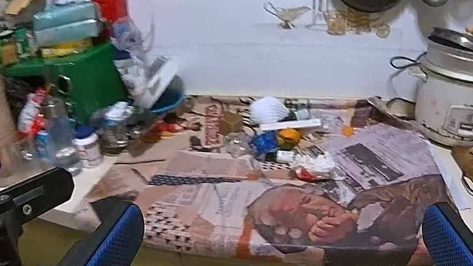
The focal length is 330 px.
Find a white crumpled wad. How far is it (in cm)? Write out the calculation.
Location: (273, 110)
Opposite edges: (249, 112), (287, 108)
Span in pixels = sqrt((287 - 249)^2 + (112 - 108)^2) = 38 px
Real span: about 10.3 cm
Depth = focal length * real span / span in pixels = 330 * 10.3 / 38 = 89.4 cm
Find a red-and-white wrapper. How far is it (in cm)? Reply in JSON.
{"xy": [313, 166], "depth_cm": 65.5}
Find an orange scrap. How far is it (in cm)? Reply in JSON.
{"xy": [289, 136], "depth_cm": 78.5}
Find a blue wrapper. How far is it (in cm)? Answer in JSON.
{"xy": [263, 142], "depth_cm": 72.1}
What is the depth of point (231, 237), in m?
0.52
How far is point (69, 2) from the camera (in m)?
0.74
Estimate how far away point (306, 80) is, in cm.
98.6
